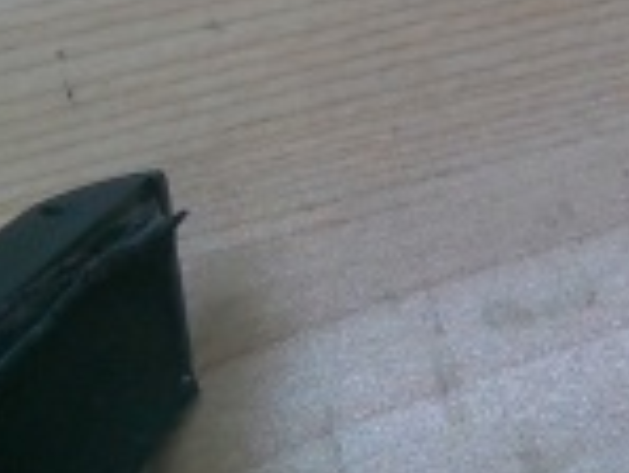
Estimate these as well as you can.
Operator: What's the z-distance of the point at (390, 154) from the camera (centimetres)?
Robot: Around 11.0 cm.
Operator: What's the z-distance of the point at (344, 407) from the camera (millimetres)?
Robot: Around 100 mm.
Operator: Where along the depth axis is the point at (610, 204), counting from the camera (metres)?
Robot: Around 0.101 m.
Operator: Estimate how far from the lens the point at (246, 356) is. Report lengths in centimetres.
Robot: Around 10.5 cm.
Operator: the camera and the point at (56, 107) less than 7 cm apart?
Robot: No.
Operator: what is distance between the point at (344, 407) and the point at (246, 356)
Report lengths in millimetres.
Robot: Around 12 mm.
